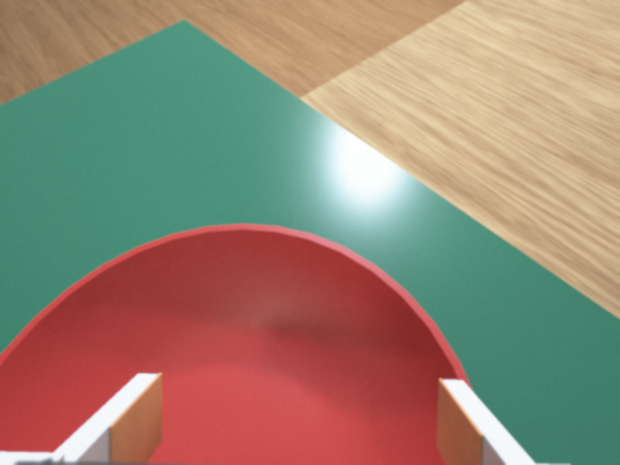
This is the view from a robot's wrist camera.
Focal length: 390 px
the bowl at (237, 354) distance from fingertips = 2.5 inches.
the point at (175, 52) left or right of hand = Left.
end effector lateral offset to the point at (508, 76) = 5.7 inches to the right.
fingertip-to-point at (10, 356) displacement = 4.3 inches to the left / 0.2 inches up / 1.1 inches forward.
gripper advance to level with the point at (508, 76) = 6.9 inches.
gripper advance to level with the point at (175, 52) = 8.4 inches.
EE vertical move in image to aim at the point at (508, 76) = Up.
